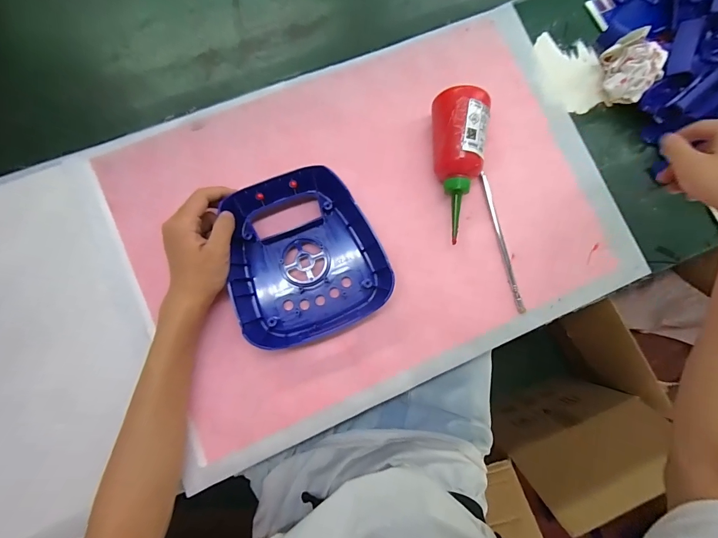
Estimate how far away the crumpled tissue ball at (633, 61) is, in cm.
43.6
